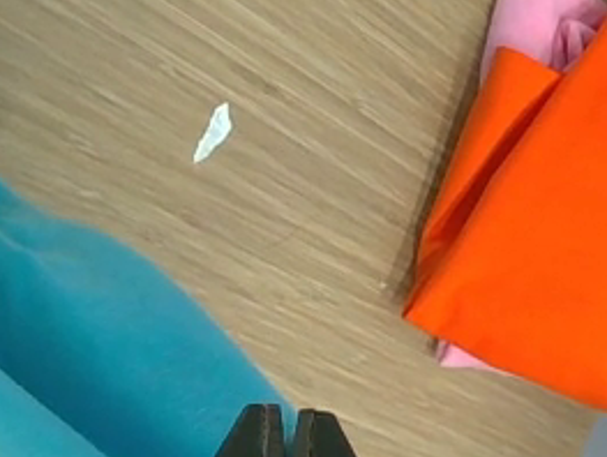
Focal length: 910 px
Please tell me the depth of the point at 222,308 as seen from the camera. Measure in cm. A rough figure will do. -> about 41 centimeters
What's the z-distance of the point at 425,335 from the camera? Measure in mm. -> about 470 millimeters
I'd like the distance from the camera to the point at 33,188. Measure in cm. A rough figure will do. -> about 36 centimeters
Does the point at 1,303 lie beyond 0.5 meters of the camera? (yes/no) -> no
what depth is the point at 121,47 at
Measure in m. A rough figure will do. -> about 0.38 meters
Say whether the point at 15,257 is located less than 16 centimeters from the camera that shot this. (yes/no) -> no
